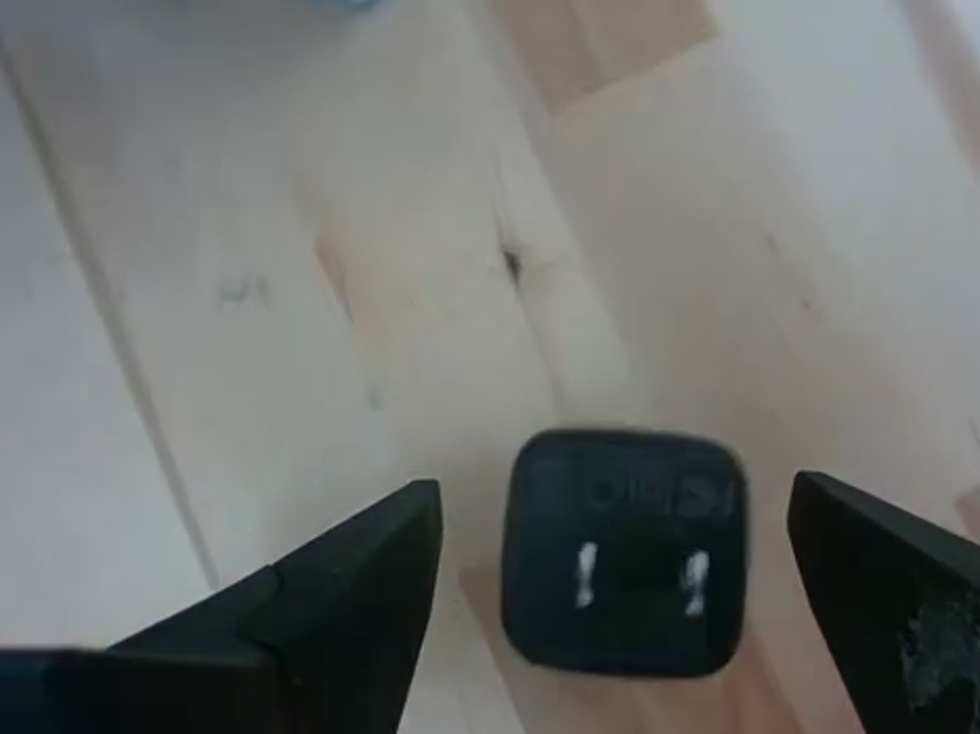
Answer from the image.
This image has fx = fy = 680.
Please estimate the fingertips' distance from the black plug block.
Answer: About 0.9 inches.
